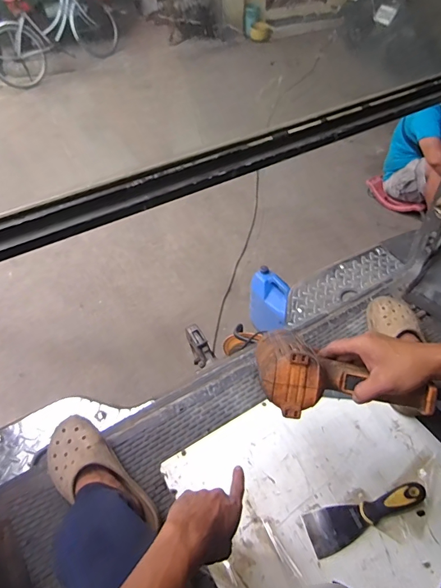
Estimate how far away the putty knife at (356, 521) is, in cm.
63.5
